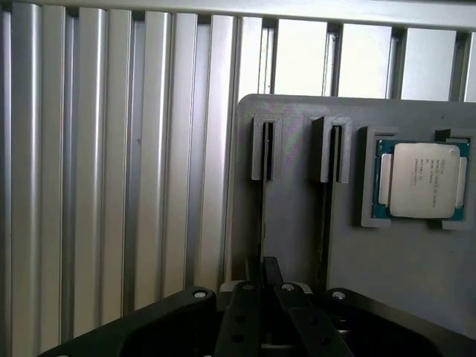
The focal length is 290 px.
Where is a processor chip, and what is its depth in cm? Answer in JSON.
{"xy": [423, 181], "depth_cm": 16.4}
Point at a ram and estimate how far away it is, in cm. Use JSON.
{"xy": [262, 216], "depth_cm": 17.4}
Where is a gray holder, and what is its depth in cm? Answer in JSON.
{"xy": [416, 268], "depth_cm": 18.1}
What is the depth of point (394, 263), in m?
0.181
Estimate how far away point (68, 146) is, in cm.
18.2
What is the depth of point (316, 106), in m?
0.175
